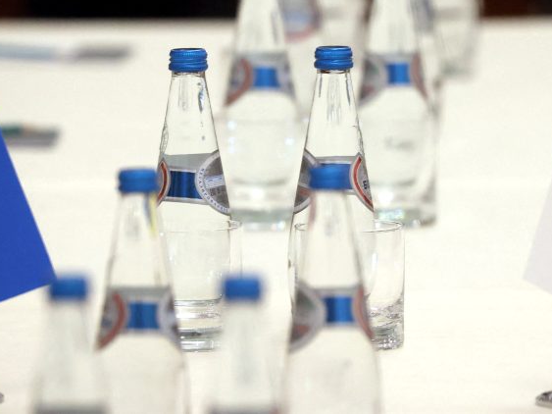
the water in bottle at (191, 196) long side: 0.2 m
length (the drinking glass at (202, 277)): 0.1 m
